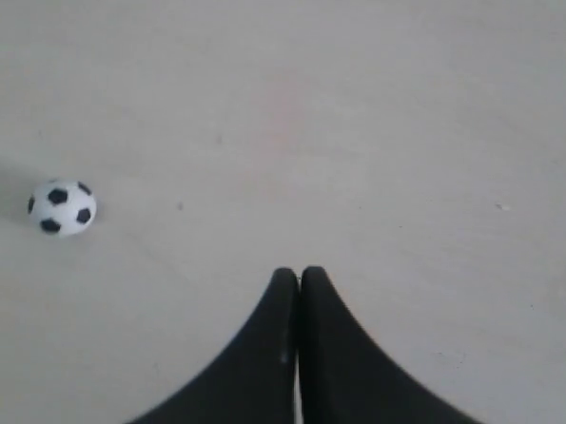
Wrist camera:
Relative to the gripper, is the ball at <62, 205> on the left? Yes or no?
yes
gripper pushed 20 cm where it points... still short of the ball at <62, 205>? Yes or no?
no
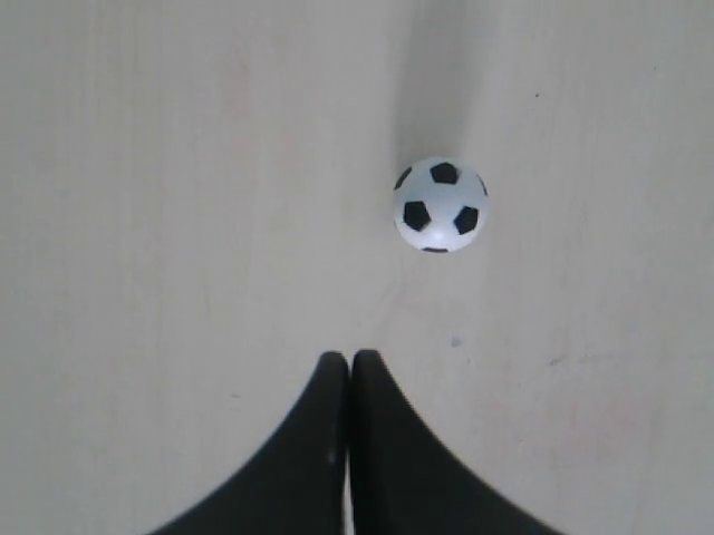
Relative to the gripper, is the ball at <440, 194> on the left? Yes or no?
no
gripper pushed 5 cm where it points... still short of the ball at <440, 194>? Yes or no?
yes
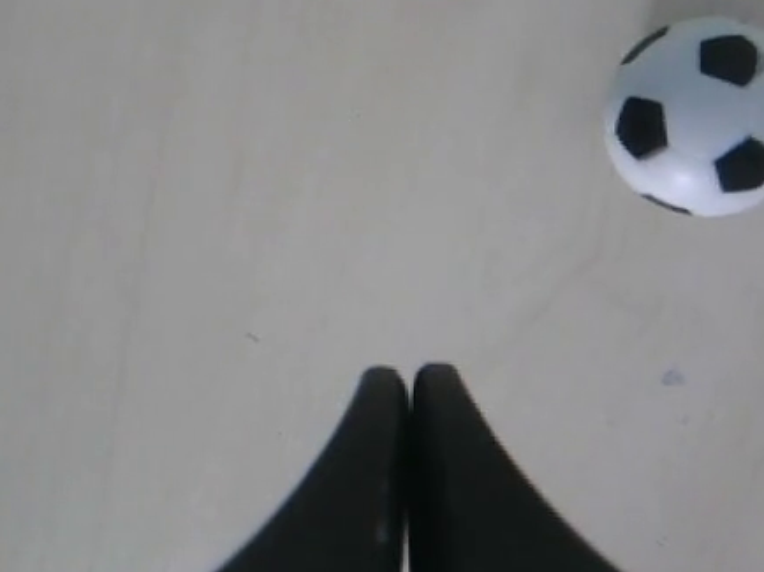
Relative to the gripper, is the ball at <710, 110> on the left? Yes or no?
no
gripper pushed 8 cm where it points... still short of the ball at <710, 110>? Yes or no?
no
